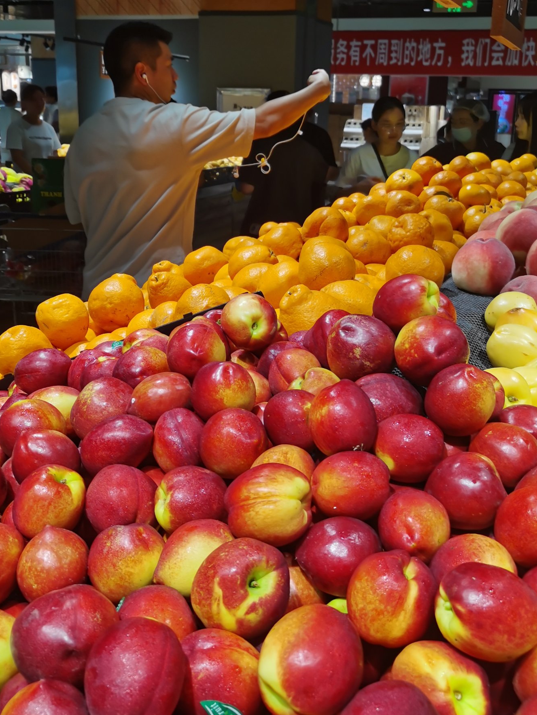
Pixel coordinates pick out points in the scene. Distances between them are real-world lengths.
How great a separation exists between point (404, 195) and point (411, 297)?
155 centimetres

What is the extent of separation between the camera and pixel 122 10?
1028 cm

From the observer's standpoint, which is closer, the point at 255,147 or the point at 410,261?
the point at 410,261

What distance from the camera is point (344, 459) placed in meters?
1.06

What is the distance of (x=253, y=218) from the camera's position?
5.08 meters

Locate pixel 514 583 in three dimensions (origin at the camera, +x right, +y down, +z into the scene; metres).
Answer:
(0.29, 0.27, 0.86)

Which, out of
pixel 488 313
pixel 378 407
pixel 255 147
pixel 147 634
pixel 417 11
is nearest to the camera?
pixel 147 634

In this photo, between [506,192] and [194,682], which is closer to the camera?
[194,682]

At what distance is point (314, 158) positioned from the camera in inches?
199

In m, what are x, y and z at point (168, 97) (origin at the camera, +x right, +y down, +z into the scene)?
(-0.47, -1.23, 3.39)

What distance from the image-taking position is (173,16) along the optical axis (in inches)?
397

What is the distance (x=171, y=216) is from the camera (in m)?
3.36

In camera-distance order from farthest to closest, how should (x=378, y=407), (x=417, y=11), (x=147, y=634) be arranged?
(x=417, y=11) > (x=378, y=407) > (x=147, y=634)

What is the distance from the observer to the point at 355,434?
43.0 inches

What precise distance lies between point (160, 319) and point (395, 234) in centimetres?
88

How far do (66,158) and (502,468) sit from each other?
285cm

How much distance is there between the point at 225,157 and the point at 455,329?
226cm

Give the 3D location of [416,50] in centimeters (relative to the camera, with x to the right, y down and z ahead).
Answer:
(270, -561, 1296)

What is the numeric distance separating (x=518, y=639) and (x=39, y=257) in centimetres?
341

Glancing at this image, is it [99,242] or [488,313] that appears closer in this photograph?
[488,313]

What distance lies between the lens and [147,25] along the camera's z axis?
325 cm

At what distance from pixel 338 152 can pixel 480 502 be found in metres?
11.8

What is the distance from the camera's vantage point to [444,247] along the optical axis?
2.47 metres
